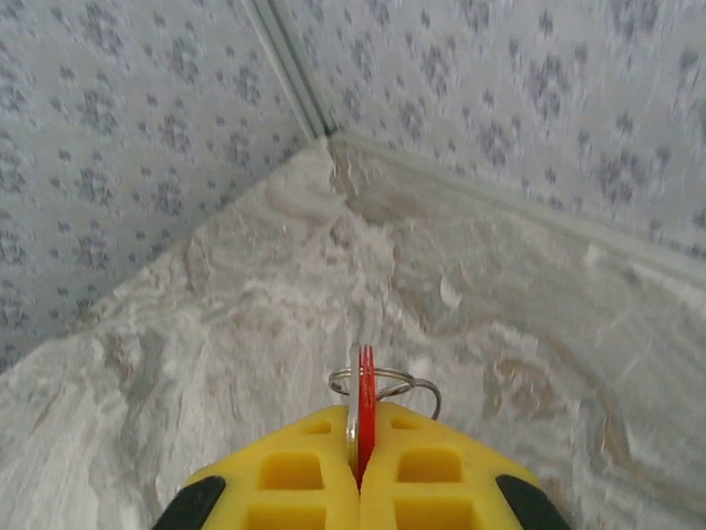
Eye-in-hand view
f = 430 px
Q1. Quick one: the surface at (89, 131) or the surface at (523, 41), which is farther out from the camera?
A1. The surface at (89, 131) is the more distant one.

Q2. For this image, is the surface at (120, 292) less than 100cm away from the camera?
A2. yes

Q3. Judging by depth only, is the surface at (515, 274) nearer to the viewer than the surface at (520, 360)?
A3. no

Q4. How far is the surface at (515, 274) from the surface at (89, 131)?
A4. Approximately 48.4cm.

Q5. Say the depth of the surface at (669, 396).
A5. It's roughly 24.7cm from the lens.

